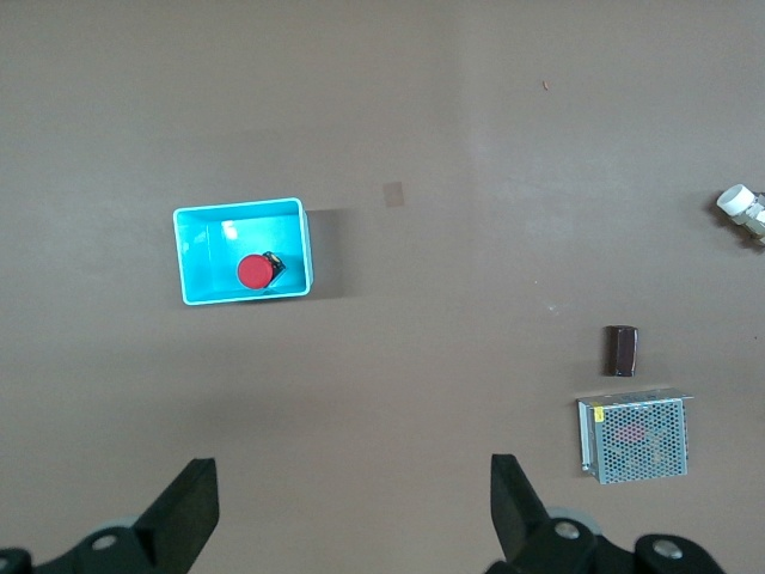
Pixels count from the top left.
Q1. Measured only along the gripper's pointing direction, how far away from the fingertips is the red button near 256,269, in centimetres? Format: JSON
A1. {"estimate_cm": 35.3}

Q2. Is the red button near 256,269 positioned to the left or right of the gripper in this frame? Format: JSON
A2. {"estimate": "left"}

